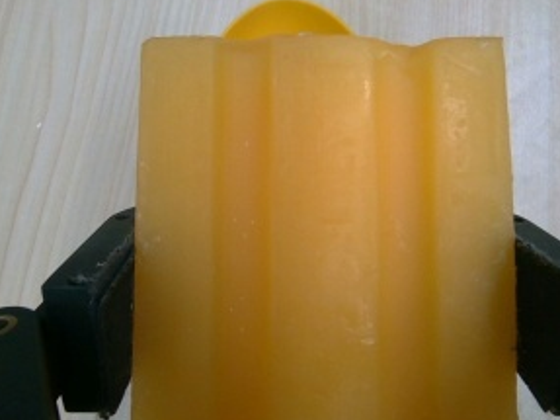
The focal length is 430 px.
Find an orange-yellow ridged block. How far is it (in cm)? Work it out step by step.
Location: (324, 315)
Opposite edges: (137, 236), (512, 236)
Size in the image = 512 - 137 = 375 px
True size ≈ 6.6 cm
Depth = focal length * true size / size in the image = 430 * 6.6 / 375 = 7.6 cm
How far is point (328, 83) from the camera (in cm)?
7.2
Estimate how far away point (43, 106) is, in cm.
23.5
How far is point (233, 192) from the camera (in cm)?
7.5
